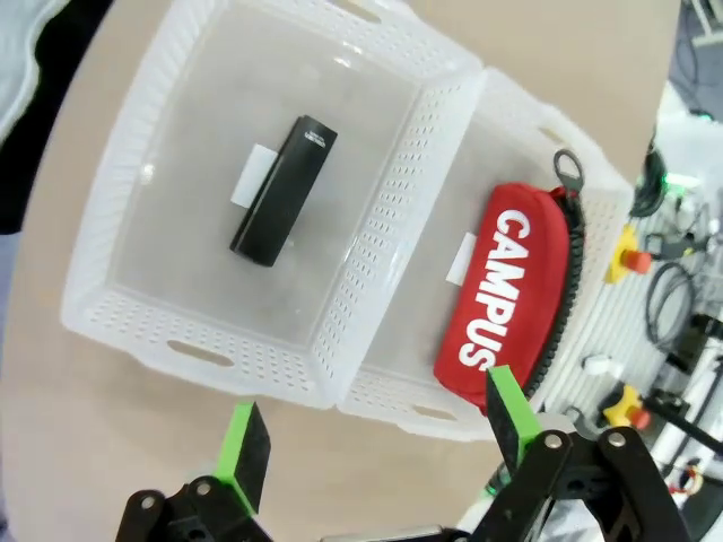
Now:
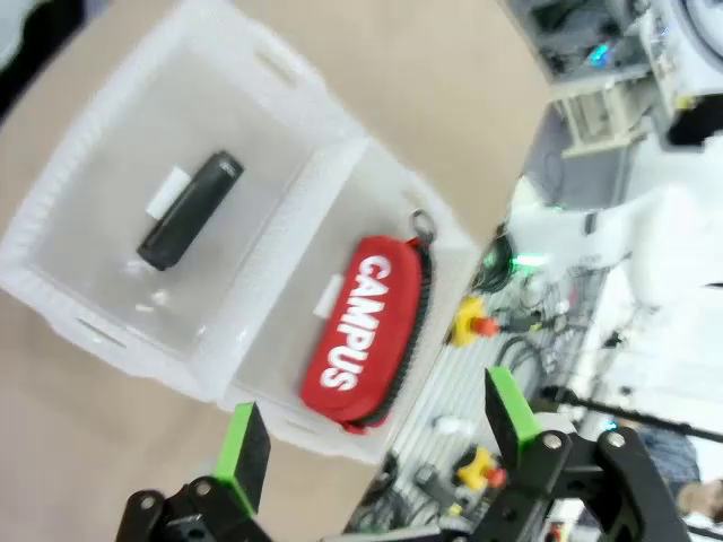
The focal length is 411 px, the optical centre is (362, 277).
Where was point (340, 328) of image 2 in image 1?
[478, 297]
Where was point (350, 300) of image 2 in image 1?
[487, 265]
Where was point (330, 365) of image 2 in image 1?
[468, 340]
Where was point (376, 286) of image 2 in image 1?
[516, 247]
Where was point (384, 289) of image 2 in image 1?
[526, 252]
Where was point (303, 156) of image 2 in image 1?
[410, 98]
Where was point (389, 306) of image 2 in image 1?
[532, 272]
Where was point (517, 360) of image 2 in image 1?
[669, 289]
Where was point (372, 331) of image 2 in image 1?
[513, 301]
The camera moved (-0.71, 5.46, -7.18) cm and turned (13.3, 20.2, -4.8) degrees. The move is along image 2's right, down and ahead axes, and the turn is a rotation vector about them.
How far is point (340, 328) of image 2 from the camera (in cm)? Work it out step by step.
In image 1: (478, 297)
Lens distortion: small
With the camera's turn undone = (478, 297) rotated by (-13.3, -20.2, 4.8) degrees = (325, 398)
Shift in y = 398 - 328 = 70 px
Pixels from centre = 398 - 277 = 121 px
Depth = (focal length · move down - pixels from centre · move ahead) / shift = (411 · 5.46 - 121 · (-7.18)) / 70 = (2244.06 - (-868.78)) / 70 = 3112.84 / 70 = 44.5 cm
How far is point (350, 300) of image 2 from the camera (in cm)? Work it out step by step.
In image 1: (487, 265)
Lens distortion: small
With the camera's turn undone = (487, 265) rotated by (-13.3, -20.2, 4.8) degrees = (336, 365)
Shift in y = 365 - 300 = 65 px
Pixels from centre = 365 - 277 = 88 px
Depth = (focal length · move down - pixels from centre · move ahead) / shift = (411 · 5.46 - 88 · (-7.18)) / 65 = (2244.06 - (-631.84)) / 65 = 2875.9 / 65 = 44.2 cm
